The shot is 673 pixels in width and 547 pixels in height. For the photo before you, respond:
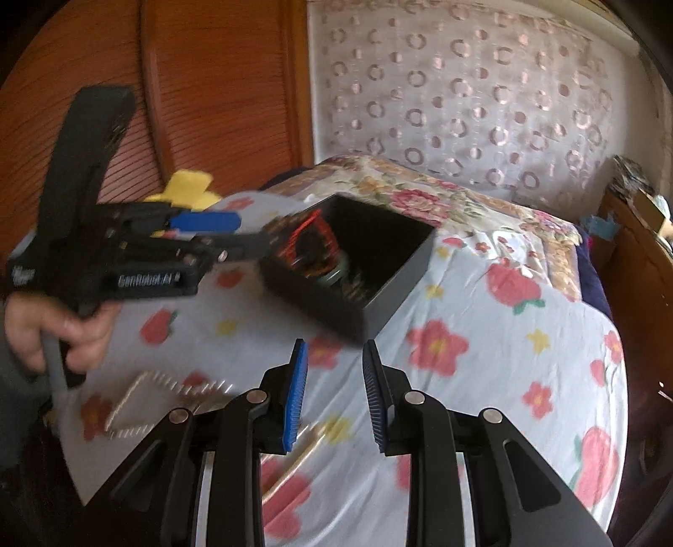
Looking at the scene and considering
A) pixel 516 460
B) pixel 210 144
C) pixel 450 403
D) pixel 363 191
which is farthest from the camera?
pixel 363 191

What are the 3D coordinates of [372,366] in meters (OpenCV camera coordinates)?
(0.014, 0.033, 0.099)

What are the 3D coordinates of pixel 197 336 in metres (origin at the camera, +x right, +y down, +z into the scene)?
(-0.132, 0.050, 0.219)

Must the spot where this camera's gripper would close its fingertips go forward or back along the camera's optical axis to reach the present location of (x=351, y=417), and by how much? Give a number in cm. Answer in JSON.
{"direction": "forward", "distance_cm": 3.5}

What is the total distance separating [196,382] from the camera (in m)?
0.18

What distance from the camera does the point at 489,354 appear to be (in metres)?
0.19

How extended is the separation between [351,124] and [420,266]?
210.8cm

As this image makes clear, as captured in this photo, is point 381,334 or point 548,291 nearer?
point 381,334

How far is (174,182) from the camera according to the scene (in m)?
0.56

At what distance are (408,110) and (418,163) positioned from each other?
0.45 m

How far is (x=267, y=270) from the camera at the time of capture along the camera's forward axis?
23.2cm

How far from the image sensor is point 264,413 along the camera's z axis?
0.07m

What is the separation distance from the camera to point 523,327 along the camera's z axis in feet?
0.68

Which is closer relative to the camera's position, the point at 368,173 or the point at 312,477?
the point at 312,477

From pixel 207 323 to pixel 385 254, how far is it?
200mm

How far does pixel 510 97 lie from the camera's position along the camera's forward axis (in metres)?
1.11

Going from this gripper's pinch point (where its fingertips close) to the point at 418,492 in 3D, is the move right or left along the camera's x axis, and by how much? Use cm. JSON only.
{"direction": "right", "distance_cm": 1.7}

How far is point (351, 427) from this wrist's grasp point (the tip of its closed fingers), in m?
0.07

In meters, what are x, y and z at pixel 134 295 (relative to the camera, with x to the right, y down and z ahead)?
(-0.092, 0.005, 0.092)

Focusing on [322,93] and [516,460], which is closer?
[516,460]

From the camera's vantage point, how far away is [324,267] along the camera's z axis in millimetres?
257

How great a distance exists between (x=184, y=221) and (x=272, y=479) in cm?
19.7

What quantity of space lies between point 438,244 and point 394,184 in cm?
91.7

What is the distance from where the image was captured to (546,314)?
0.704 ft

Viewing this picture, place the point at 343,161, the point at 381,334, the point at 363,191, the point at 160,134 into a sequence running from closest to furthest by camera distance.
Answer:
1. the point at 381,334
2. the point at 160,134
3. the point at 363,191
4. the point at 343,161

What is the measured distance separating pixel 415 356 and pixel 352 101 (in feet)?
7.16

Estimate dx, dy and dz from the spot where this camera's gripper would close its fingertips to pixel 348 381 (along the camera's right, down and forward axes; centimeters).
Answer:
(0.8, 3.7, 5.7)
